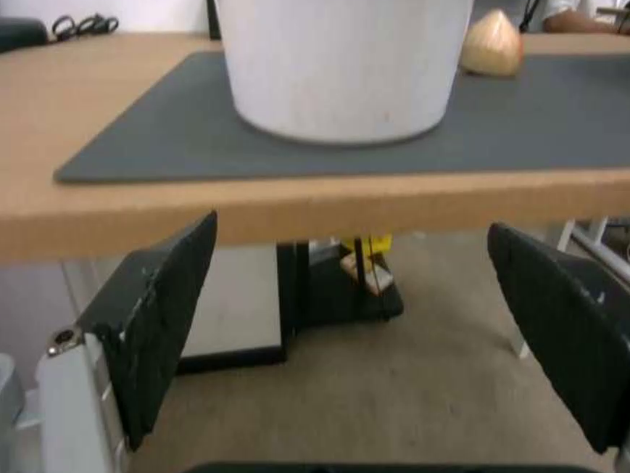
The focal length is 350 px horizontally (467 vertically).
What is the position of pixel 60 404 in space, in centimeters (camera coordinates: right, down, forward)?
(-4.7, 2.3, 6.5)

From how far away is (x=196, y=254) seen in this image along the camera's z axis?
115mm

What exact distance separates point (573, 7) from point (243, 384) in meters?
2.136

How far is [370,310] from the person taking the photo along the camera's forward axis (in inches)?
48.78

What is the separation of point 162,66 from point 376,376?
2.944ft

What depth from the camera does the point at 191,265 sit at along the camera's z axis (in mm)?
111

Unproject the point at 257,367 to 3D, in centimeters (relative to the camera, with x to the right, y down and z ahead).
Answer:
(-18.3, 31.6, 113.9)

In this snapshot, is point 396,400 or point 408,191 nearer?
point 408,191

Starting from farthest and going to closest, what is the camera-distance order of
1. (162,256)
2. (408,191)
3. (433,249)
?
(433,249), (408,191), (162,256)

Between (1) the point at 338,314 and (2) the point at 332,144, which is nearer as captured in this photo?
(2) the point at 332,144

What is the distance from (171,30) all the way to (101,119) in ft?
1.761

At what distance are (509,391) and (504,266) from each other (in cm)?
115.6

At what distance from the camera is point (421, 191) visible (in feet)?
0.742

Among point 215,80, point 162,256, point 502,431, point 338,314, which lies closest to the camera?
point 162,256

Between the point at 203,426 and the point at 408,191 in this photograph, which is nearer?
the point at 408,191

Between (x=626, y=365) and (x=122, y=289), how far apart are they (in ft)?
0.380

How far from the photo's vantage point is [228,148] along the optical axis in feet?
0.885

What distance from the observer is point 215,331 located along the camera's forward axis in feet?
3.557

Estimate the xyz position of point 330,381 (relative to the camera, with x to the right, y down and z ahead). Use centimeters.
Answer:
(4.8, 34.0, 109.8)

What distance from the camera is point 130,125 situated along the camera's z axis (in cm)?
30.5

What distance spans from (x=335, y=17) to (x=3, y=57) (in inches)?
22.73

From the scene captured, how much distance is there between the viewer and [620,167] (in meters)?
0.260

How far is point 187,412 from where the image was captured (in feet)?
3.364
